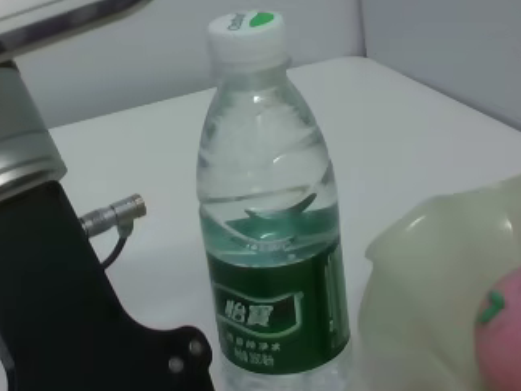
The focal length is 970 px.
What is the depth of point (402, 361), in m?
0.377
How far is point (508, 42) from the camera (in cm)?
67.7
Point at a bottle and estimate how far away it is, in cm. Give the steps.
Pixel: (274, 240)
Edge pixels: (199, 224), (338, 211)
Size in pixels = √((338 - 199)² + (224 - 211)²) = 140 px
Actual size ≈ 5.9 cm
Depth = focal length · actual size / size in pixels = 970 · 5.9 / 140 = 40.9 cm
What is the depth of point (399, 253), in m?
0.456
